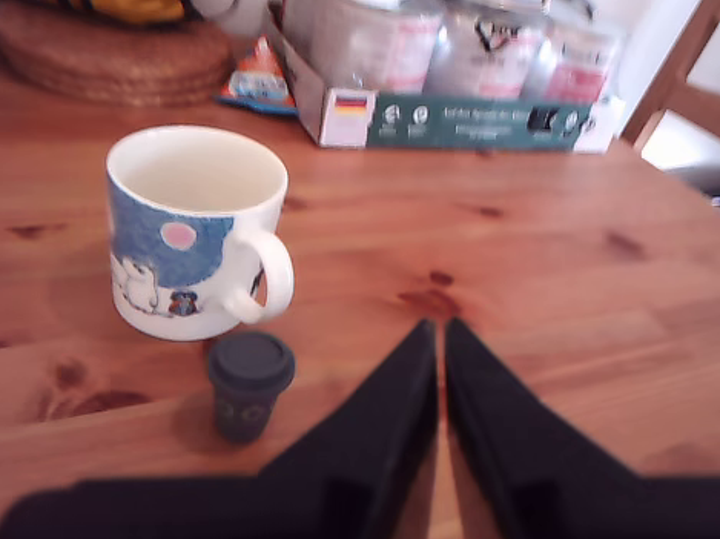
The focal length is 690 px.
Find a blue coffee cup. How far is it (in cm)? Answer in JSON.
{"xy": [197, 231], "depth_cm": 30.5}
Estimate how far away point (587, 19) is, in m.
0.649
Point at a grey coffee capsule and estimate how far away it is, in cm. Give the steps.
Position in the image: (251, 383)
Endpoints: (247, 330), (260, 435)
Size in the image = sqrt((260 - 247)**2 + (435 - 330)**2) = 106 px
Actual size ~ 4.7 cm
Depth = focal length * actual size / size in the image = 690 * 4.7 / 106 = 30.6 cm
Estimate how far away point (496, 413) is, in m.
0.093
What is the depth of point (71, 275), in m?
0.364
